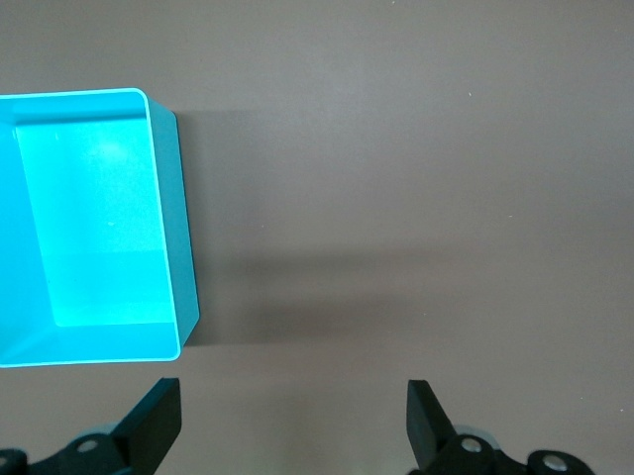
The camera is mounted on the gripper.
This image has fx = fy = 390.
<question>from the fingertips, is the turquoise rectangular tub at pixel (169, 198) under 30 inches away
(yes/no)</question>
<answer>Yes.</answer>
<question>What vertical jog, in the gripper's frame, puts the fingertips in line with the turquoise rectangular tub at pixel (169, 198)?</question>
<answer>3.5 inches up.</answer>
